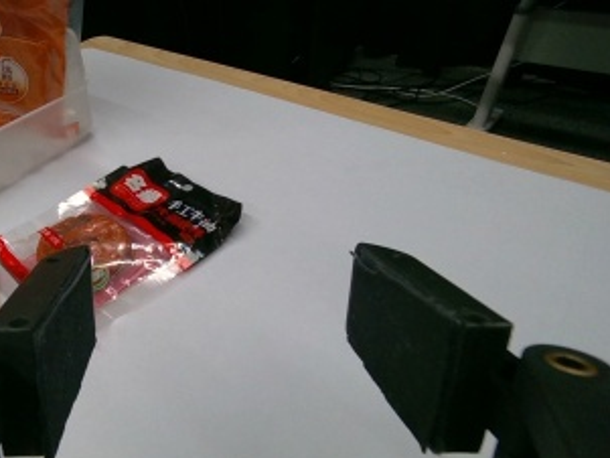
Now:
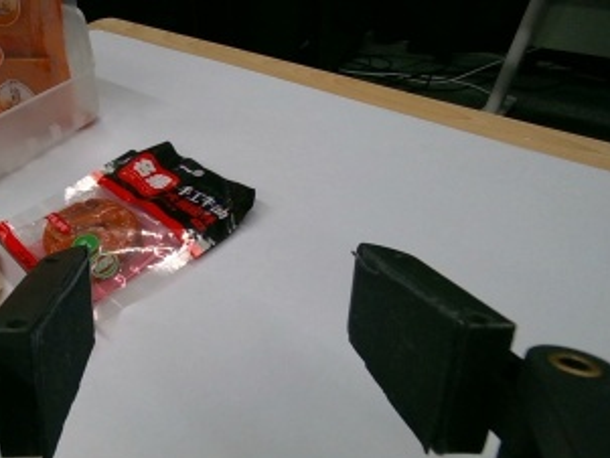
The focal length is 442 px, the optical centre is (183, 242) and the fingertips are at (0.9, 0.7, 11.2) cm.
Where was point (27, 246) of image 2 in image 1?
[21, 260]
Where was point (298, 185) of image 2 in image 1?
[284, 199]
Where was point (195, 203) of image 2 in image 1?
[184, 217]
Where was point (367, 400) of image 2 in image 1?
[361, 403]
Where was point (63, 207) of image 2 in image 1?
[57, 222]
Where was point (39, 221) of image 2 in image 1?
[33, 236]
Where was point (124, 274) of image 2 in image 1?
[115, 286]
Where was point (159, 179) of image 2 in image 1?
[149, 194]
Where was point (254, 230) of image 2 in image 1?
[241, 242]
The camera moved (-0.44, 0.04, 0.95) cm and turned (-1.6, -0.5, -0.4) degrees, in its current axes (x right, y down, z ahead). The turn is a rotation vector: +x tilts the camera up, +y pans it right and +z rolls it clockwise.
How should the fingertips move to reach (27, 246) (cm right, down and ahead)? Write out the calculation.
Same point in image 1: (21, 260)
Lens distortion: small
Corrected for the turn = (21, 260) rotated by (1.6, 0.5, 0.4) degrees = (25, 246)
Parallax in x = 25 - 27 = -2 px, too small to triangulate
Depth by eye ~ 28.5 cm
Right of the camera = (x - centre x) * depth / focal length = (27 - 183) * 28.5 / 442 = -10.1 cm
Down from the camera = (y - centre y) * depth / focal length = (246 - 242) * 28.5 / 442 = 0.3 cm
Offset = (right, down, depth) - fingertips = (-10.1, 0.3, 28.5) - (0.9, 0.7, 11.2) = (-11.0, -0.4, 17.3) cm
Between the fingers? no
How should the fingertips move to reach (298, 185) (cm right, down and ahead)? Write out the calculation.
Same point in image 1: (284, 199)
Lens distortion: small
Corrected for the turn = (284, 199) rotated by (1.6, 0.5, 0.4) degrees = (289, 187)
Parallax in x = 289 - 298 = -9 px, too small to triangulate
Depth by eye ~ 32.2 cm
Right of the camera = (x - centre x) * depth / focal length = (298 - 183) * 32.2 / 442 = 8.4 cm
Down from the camera = (y - centre y) * depth / focal length = (185 - 242) * 32.2 / 442 = -4.2 cm
Offset = (right, down, depth) - fingertips = (8.4, -4.2, 32.2) - (0.9, 0.7, 11.2) = (7.5, -4.9, 21.0) cm
Between the fingers? no
